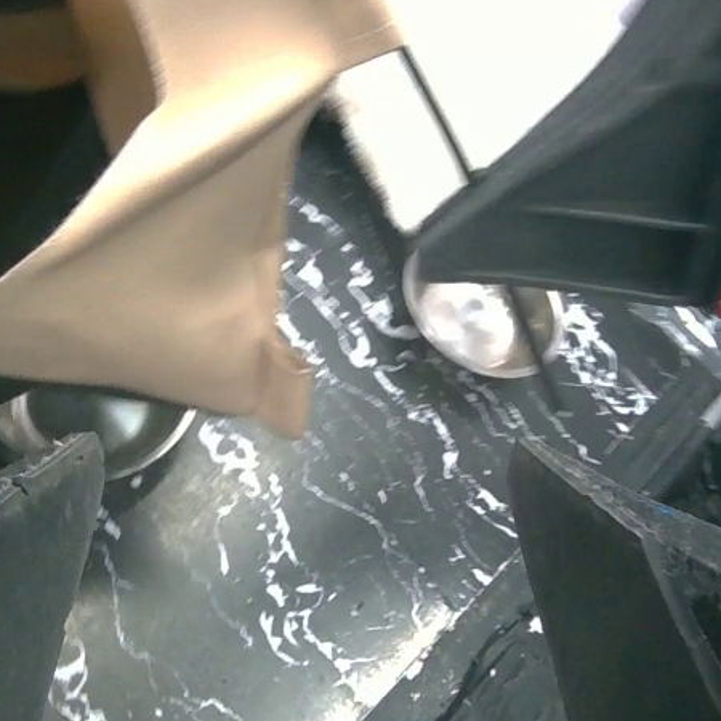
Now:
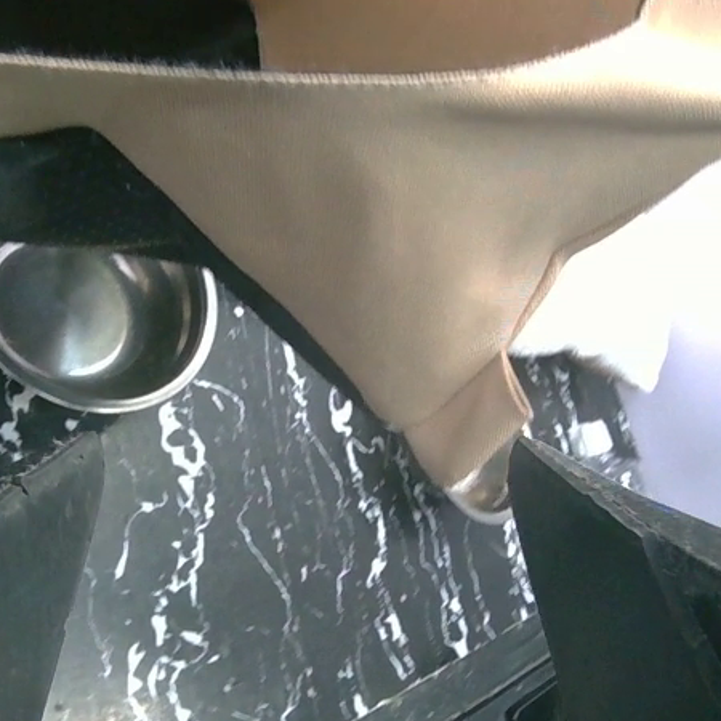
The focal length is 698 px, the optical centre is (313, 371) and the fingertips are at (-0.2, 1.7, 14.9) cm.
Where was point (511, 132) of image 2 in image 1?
[108, 245]
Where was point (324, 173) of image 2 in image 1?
[28, 331]
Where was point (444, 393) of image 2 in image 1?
[249, 382]
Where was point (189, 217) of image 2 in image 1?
[7, 376]
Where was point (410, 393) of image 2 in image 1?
[225, 396]
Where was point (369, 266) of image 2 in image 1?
[110, 353]
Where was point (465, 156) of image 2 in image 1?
[98, 272]
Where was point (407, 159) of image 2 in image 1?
[59, 300]
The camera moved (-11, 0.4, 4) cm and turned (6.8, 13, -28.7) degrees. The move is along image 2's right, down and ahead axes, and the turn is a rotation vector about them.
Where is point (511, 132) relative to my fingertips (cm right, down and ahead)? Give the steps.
Match in image 1: (108, 245)
Lens distortion: small
With the camera's turn undone = (108, 245) rotated by (-6.8, -13, 28.7) degrees = (9, 191)
Disparity in x = 9 − 511 = -502 px
Pixels from centre = 9 − 313 = -304 px
Depth = (focal length × move right − pixels from centre × move ahead) / disparity = (698 × (-11) − (-304) × 4) / (-502) = (-7678 − (-1216)) / (-502) = -6462 / (-502) = 12.9 cm
Right of the camera = (x − centre x) × depth / focal length = (511 − 313) × 12.9 / 698 = 3.7 cm
Down from the camera = (y − centre y) × depth / focal length = (132 − 371) × 12.9 / 698 = -4.4 cm
Offset = (right, down, depth) − fingertips = (3.7, -4.4, 12.9) − (-0.2, 1.7, 14.9) = (3.9, -6.1, -2.0) cm
Would closing now pinch that exact spot? no
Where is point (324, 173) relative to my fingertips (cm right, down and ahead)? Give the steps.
Match in image 1: (28, 331)
Lens distortion: small
With the camera's turn undone = (28, 331) rotated by (-6.8, -13, 28.7) degrees = (-125, 222)
Disparity in x = -125 − 324 = -449 px
Pixels from centre = -125 − 313 = -438 px
Depth = (focal length × move right − pixels from centre × move ahead) / disparity = (698 × (-11) − (-438) × 4) / (-449) = (-7678 − (-1752)) / (-449) = -5926 / (-449) = 13.2 cm
Right of the camera = (x − centre x) × depth / focal length = (324 − 313) × 13.2 / 698 = 0.2 cm
Down from the camera = (y − centre y) × depth / focal length = (173 − 371) × 13.2 / 698 = -3.7 cm
Offset = (right, down, depth) − fingertips = (0.2, -3.7, 13.2) − (-0.2, 1.7, 14.9) = (0.4, -5.4, -1.7) cm
Would closing now pinch that exact spot? no
